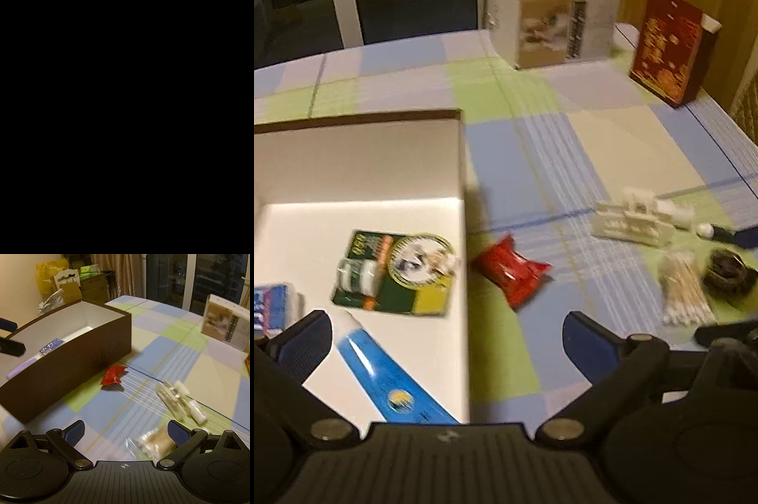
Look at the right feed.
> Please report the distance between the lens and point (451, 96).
About 54.1 cm.
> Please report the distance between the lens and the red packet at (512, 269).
About 35.7 cm.
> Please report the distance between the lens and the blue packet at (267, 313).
About 30.0 cm.
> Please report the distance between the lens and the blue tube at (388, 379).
About 29.5 cm.
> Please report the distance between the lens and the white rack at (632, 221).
About 38.5 cm.
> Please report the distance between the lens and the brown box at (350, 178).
About 39.0 cm.
